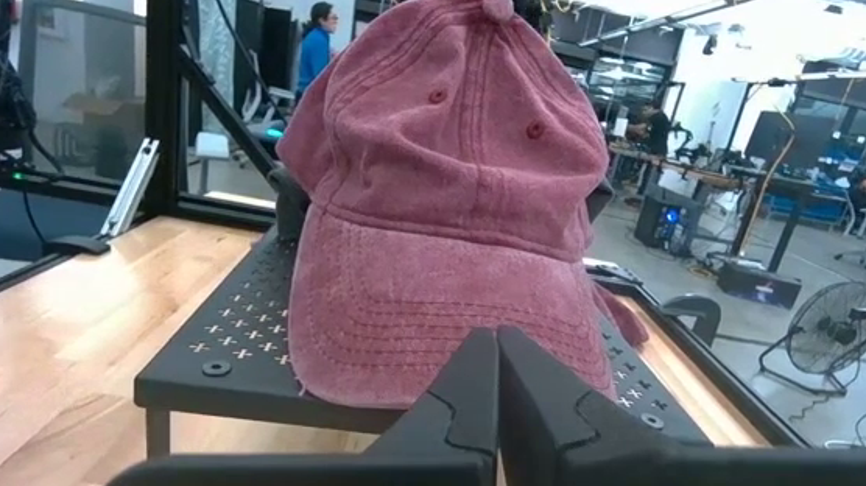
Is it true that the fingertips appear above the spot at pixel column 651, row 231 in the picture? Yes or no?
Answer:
No.
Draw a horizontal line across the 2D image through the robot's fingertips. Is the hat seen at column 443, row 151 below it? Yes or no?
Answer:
No.
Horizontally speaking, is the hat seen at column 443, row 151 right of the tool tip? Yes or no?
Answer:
No.
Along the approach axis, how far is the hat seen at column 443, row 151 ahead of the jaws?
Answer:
13.0 cm.
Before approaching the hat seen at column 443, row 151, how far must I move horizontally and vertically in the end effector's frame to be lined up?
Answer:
Left 1.2 cm, then up 2.3 cm.
